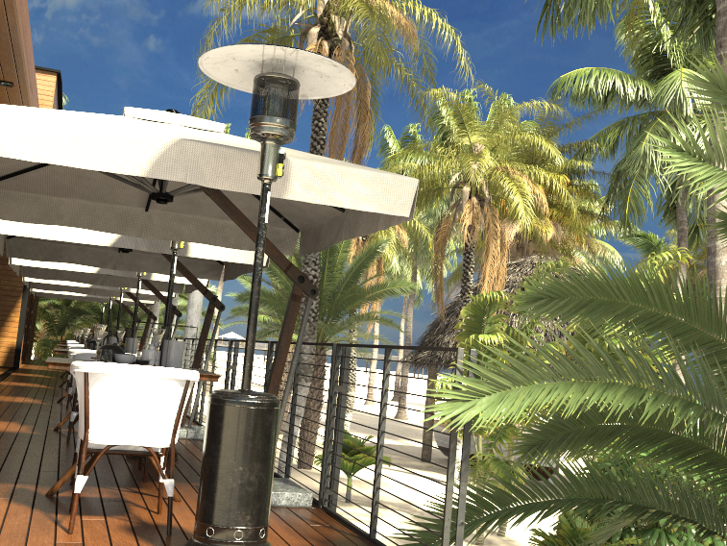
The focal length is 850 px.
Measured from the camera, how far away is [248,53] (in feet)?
11.9

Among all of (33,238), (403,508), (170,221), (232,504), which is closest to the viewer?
(232,504)

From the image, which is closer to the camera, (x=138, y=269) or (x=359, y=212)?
(x=359, y=212)

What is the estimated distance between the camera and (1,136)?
12.5 feet

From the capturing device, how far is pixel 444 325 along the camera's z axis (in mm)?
23336

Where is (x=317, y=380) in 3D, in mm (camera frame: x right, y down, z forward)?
(-1106, 2568, 20403)

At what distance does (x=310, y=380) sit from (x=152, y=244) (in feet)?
38.9

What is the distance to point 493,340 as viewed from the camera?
40.2ft

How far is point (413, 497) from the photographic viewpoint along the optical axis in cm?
1792

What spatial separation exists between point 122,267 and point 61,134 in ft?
19.0

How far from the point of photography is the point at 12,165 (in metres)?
5.54

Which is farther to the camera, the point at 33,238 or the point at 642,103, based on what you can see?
the point at 642,103

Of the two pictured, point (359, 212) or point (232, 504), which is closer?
point (232, 504)

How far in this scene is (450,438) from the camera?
353cm

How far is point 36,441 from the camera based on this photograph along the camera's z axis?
699cm

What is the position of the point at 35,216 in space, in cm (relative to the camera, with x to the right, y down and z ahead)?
(-235, -40, 608)

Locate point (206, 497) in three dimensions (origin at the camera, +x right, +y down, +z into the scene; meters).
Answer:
(-0.64, 0.92, 3.48)

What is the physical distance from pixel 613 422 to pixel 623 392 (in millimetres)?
1812

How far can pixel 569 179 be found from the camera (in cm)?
2853

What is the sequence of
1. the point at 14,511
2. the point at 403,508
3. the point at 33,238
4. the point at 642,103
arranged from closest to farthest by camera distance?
the point at 14,511 < the point at 33,238 < the point at 403,508 < the point at 642,103

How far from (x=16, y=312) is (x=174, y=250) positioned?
14.4 metres

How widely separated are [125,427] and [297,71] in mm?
1832

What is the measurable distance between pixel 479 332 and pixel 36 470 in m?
8.52
